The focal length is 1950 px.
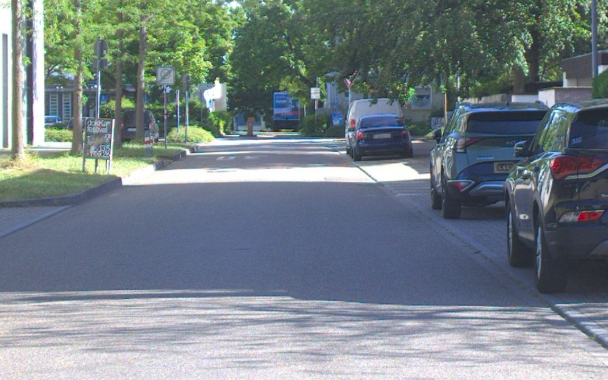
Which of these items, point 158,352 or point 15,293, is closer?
point 158,352

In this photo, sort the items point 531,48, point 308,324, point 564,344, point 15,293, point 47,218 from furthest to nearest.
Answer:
point 531,48
point 47,218
point 15,293
point 308,324
point 564,344

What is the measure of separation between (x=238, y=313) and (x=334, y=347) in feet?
6.52

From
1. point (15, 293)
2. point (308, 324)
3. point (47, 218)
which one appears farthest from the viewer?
point (47, 218)

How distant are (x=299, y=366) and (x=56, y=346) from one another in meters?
1.94

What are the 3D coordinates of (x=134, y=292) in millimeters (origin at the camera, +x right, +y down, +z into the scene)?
(-1415, 847, 16276)

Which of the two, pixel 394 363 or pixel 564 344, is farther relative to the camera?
pixel 564 344

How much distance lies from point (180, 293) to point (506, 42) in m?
40.1

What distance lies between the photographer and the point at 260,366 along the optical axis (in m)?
11.7

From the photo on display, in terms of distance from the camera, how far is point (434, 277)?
1786cm

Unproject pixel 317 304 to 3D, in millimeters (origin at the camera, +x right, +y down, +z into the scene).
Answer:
(110, 898, 15423)

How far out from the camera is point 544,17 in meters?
56.7

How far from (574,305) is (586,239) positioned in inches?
20.8

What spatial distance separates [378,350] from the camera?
12545 mm

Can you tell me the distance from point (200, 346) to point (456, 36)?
43219mm

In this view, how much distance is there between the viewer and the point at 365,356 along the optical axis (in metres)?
12.2

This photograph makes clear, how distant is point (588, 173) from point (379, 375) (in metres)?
4.77

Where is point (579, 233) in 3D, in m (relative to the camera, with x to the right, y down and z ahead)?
(2.21, 0.35, 15.58)

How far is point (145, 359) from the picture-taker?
1213cm

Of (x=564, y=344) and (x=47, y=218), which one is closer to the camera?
(x=564, y=344)

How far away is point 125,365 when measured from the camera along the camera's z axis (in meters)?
11.7

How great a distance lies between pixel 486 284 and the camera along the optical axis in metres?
17.3

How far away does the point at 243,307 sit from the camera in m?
15.1
